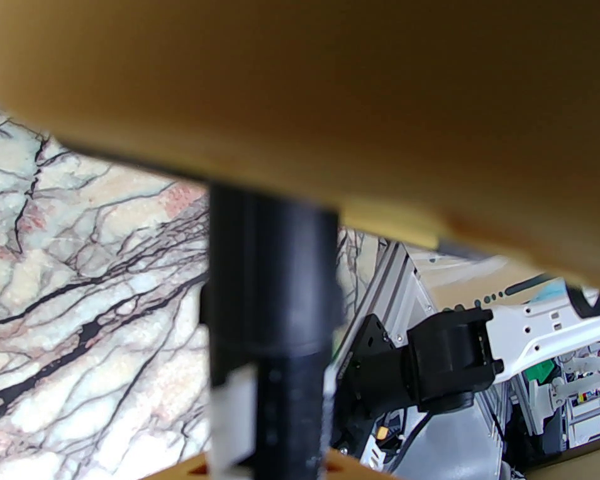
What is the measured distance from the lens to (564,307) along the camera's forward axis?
30.8 cm

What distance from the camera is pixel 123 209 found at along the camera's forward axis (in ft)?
0.921

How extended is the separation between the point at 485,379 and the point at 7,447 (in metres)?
0.345

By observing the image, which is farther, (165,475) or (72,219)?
(72,219)

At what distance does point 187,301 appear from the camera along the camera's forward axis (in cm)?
29.6

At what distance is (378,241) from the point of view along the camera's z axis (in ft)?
1.983

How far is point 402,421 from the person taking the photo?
454 mm

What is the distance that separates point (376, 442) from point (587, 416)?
386.8 centimetres

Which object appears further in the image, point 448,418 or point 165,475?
point 448,418

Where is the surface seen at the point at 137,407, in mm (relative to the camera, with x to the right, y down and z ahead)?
(-98, 102, 228)

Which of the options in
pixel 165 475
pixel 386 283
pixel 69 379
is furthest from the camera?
pixel 386 283

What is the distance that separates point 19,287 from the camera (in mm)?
199

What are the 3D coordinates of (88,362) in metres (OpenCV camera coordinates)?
(-0.123, 0.071, 0.216)

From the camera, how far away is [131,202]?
0.289 metres

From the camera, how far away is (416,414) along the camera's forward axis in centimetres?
48.8

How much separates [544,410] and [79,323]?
132.5 centimetres

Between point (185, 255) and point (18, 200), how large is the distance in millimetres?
134
